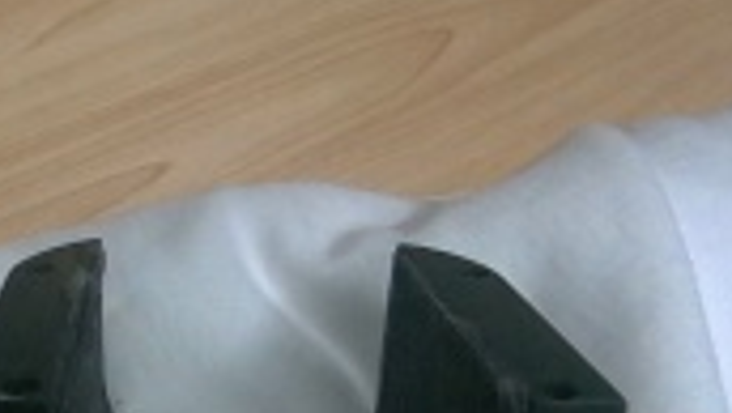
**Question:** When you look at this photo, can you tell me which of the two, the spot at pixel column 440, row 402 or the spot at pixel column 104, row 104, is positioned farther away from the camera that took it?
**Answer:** the spot at pixel column 104, row 104

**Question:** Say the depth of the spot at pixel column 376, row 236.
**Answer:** 0.173 m, roughly.

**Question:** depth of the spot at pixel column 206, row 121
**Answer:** That's 0.225 m.

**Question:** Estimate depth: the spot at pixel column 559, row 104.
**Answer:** Roughly 0.270 m.

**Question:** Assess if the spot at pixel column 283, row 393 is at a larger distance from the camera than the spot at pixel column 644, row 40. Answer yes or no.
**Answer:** no

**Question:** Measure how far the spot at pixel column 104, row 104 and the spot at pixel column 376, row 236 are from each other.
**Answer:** Best guess: 0.084 m.

